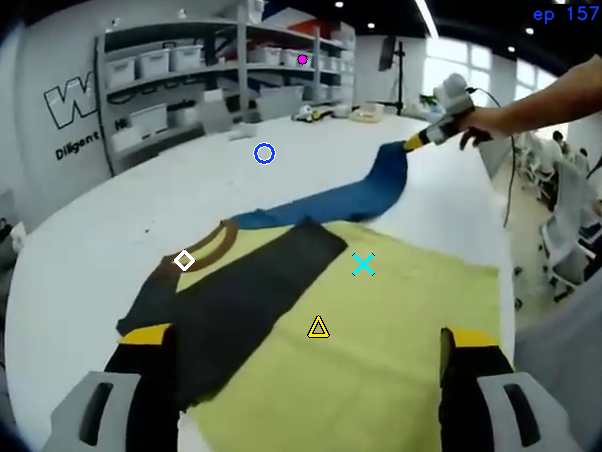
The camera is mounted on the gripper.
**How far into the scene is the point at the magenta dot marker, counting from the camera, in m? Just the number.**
2.765

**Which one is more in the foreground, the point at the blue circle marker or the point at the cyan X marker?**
point at the cyan X marker

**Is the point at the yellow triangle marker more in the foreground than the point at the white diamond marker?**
Yes

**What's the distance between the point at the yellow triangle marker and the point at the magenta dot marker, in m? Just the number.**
3.611

